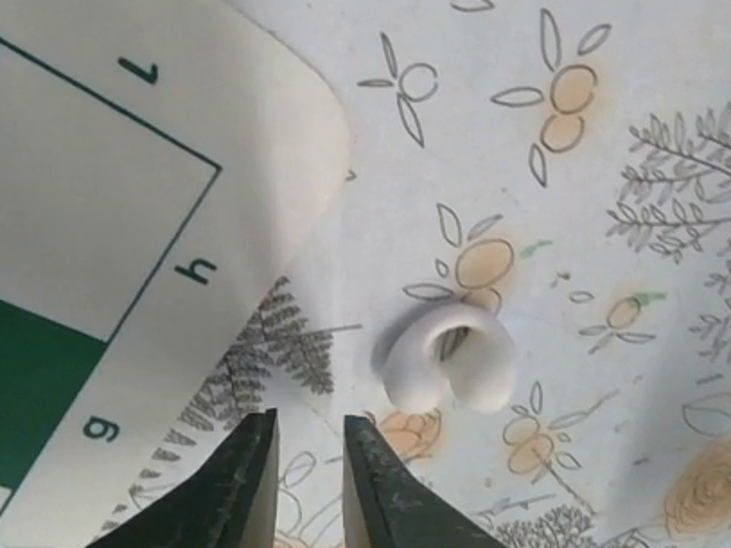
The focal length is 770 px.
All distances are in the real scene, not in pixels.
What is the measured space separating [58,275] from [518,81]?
8.7 cm

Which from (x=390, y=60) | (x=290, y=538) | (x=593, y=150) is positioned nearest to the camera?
(x=390, y=60)

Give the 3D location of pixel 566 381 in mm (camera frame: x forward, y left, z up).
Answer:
(185, -47, -26)

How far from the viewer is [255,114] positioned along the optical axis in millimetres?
126

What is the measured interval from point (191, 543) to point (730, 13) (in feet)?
0.447

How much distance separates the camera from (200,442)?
15.4cm

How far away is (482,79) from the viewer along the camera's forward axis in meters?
0.139

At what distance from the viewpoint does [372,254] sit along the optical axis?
0.485 feet

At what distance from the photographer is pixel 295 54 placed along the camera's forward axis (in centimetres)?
12.4

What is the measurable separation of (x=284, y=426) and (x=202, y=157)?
62 millimetres

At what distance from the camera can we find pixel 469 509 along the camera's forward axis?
195 millimetres

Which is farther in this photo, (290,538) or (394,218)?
(290,538)

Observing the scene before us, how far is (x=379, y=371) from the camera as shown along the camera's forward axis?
16.2cm

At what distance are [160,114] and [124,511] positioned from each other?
0.278 feet

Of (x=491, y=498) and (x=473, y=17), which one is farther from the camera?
(x=491, y=498)

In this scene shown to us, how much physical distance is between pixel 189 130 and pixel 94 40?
19 mm

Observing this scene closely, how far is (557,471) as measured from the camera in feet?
0.660

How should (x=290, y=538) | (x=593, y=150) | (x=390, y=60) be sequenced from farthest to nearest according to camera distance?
(x=290, y=538), (x=593, y=150), (x=390, y=60)

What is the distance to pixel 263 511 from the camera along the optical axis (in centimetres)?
11.9

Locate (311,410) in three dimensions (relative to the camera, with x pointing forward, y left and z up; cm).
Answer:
(16.0, 1.2, -2.9)

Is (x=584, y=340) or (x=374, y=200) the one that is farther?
(x=584, y=340)

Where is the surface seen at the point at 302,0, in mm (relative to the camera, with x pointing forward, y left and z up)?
(121, 10, 42)

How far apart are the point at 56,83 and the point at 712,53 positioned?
0.394 ft
